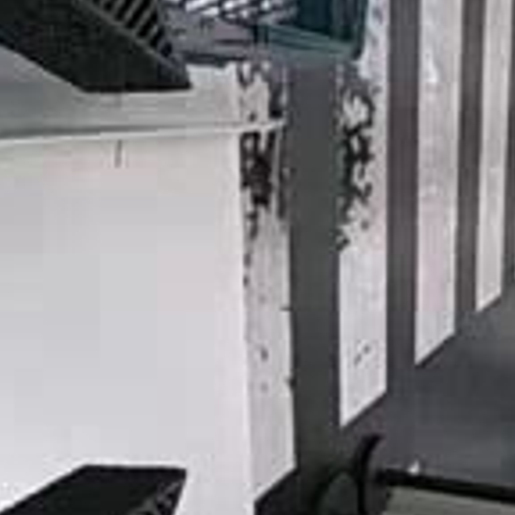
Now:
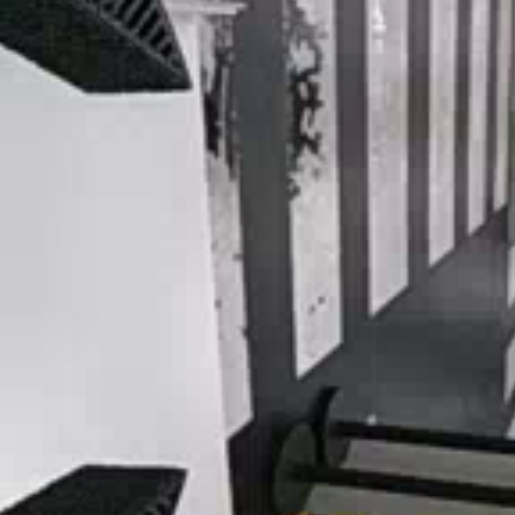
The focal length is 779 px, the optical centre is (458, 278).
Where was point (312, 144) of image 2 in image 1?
[363, 196]
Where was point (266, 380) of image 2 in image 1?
[309, 431]
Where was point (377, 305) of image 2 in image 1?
[422, 353]
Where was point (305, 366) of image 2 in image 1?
[349, 416]
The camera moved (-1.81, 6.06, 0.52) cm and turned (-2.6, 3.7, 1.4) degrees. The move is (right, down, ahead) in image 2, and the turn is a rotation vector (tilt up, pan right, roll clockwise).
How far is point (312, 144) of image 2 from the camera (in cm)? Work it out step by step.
In image 1: (363, 196)
Lens distortion: small
With the camera's turn undone = (363, 196) rotated by (2.6, -3.7, -1.4) degrees = (308, 162)
Shift in y = 162 - 144 = 18 px
Pixels from centre = 162 - 278 = -116 px
Depth = (focal length * move down - pixels from centre * move ahead) / shift = (779 * 6.06 - (-116) * 0.52) / 18 = (4720.74 - (-60.32)) / 18 = 4781.06 / 18 = 265.6 cm
